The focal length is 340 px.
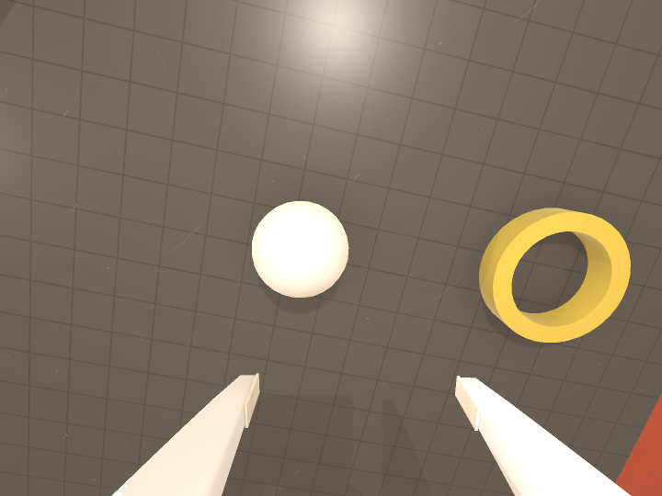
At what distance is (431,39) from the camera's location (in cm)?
23.8

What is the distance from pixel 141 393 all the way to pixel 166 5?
0.306 m

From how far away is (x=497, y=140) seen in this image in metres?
0.255

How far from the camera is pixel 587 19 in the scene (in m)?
0.237

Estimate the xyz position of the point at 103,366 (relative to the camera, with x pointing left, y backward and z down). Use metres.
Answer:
(0.196, -0.293, 0.103)

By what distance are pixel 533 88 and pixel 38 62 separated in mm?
350

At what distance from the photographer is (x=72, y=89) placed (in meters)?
0.240

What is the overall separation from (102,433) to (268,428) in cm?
15.1

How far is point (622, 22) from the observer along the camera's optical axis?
238 millimetres

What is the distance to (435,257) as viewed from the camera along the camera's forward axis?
27.6 cm

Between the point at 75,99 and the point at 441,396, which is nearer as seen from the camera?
the point at 75,99

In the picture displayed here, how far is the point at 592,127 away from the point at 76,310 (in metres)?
0.429

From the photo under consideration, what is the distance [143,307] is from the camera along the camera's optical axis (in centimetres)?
28.1

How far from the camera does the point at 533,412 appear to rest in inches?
12.36

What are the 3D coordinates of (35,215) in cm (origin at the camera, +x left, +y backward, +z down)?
(22.6, -26.1, -2.5)

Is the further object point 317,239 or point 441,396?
point 441,396

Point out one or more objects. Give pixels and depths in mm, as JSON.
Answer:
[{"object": "ball", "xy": [300, 249], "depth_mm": 204}]
